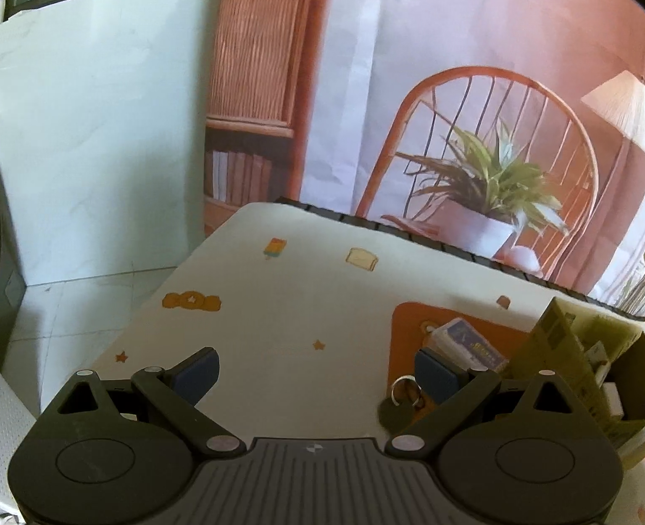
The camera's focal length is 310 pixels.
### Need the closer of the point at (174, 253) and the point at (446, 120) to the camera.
It's the point at (446, 120).

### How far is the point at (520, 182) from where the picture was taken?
Estimated at 0.446m.

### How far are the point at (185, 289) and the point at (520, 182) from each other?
About 0.528m apart.

